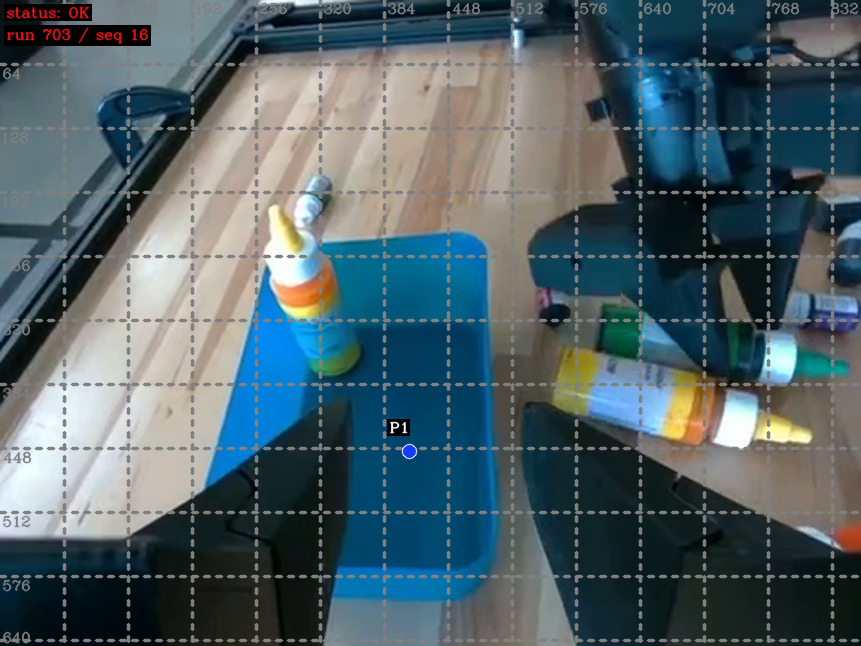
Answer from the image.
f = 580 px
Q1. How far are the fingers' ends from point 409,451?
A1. about 0.213 meters

